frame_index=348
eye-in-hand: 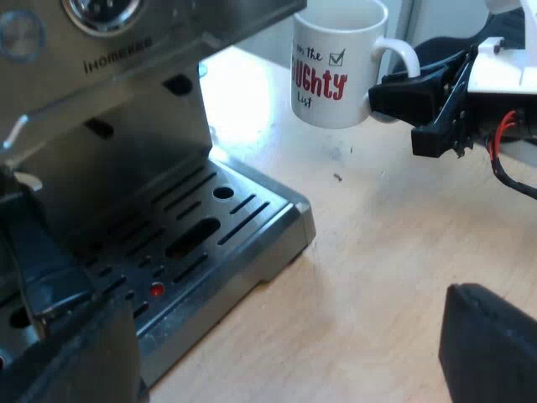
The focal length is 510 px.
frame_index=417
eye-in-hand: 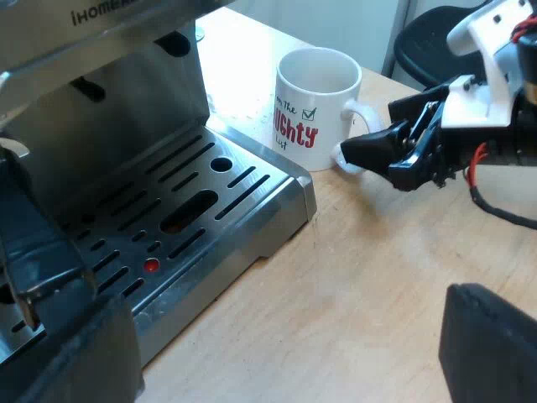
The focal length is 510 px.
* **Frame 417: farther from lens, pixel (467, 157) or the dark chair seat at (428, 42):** dark chair seat at (428, 42)
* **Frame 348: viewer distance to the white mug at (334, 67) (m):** 0.422
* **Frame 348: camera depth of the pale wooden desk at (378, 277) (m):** 0.463
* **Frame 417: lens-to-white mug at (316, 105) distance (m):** 0.454
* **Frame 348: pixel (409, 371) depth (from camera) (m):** 0.396
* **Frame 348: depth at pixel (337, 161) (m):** 0.585
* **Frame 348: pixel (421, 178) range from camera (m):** 0.569
